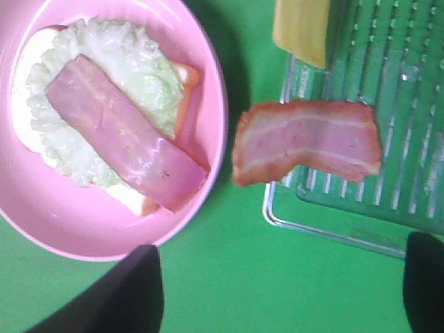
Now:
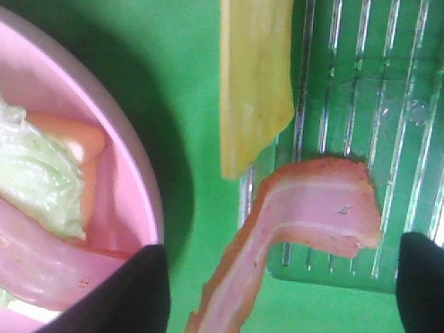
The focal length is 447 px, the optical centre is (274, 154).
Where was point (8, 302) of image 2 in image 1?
[110, 184]
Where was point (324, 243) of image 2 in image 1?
[337, 169]
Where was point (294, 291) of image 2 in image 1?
[312, 210]
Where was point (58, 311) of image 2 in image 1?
[144, 196]
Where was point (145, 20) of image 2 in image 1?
[239, 4]
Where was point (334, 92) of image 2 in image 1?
[353, 56]
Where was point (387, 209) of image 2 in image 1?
[387, 147]
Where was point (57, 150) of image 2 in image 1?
[172, 70]
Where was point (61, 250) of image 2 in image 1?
[157, 142]
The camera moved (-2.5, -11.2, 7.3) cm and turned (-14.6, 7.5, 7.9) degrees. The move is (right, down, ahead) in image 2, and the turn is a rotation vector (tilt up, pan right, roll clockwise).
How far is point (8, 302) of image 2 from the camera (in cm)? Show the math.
Match in image 1: (110, 184)
Lens distortion: small
With the camera's turn undone = (110, 184) rotated by (14.6, -7.5, -7.9) degrees = (36, 96)
Disparity in y = 96 - 302 = -206 px
Pixels from centre = 96 - 154 = -58 px
Depth = (focal length * move down - pixels from centre * move ahead) / disparity = (447 * (-11.2) - (-58) * 7.3) / (-206) = (-5006.4 - (-423.4)) / (-206) = -4583 / (-206) = 22.2 cm
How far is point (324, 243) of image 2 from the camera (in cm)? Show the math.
Match in image 1: (337, 169)
Lens distortion: small
With the camera's turn undone = (337, 169) rotated by (14.6, -7.5, -7.9) degrees = (272, 49)
Disparity in y = 49 - 243 = -194 px
Pixels from centre = 49 - 154 = -105 px
Depth = (focal length * move down - pixels from centre * move ahead) / disparity = (447 * (-11.2) - (-105) * 7.3) / (-194) = (-5006.4 - (-766.5)) / (-194) = -4239.9 / (-194) = 21.9 cm
